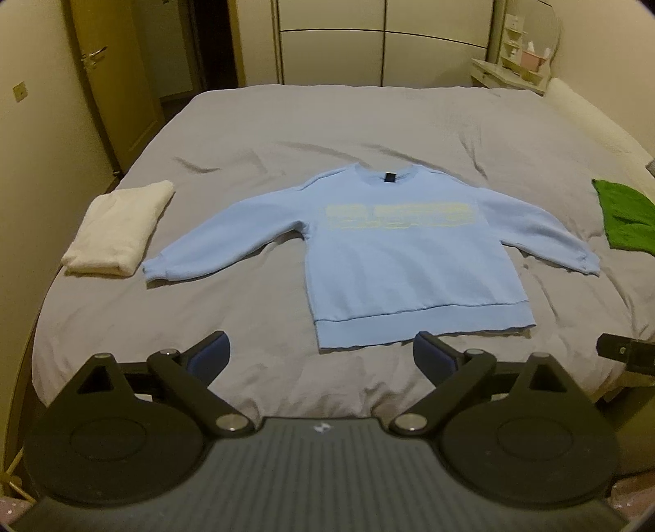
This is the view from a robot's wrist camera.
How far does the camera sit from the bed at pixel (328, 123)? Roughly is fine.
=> 102 centimetres
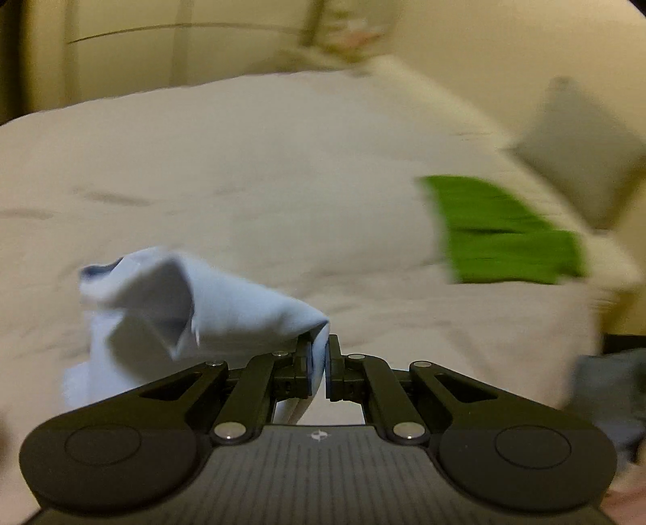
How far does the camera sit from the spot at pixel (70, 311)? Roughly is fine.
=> 34 centimetres
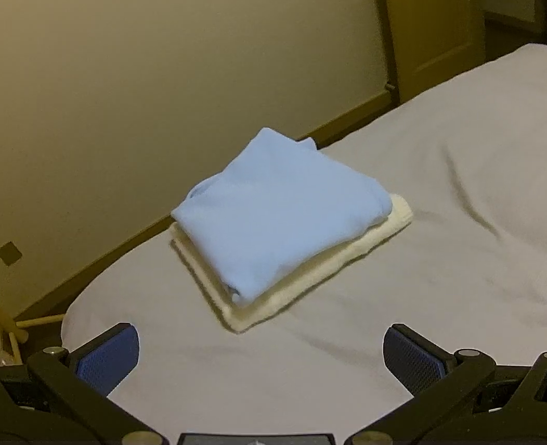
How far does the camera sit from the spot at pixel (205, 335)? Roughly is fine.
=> 51 centimetres
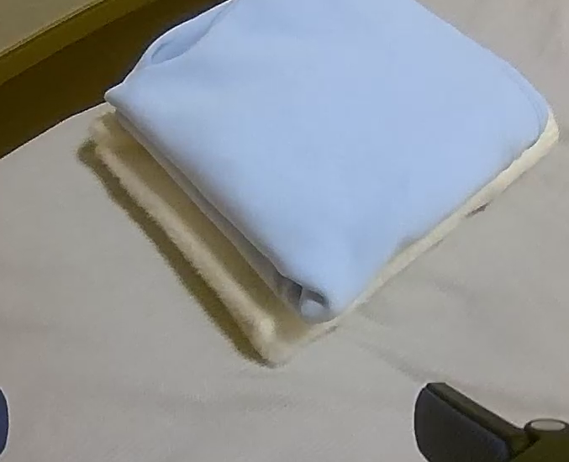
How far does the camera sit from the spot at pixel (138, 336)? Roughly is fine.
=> 40 centimetres
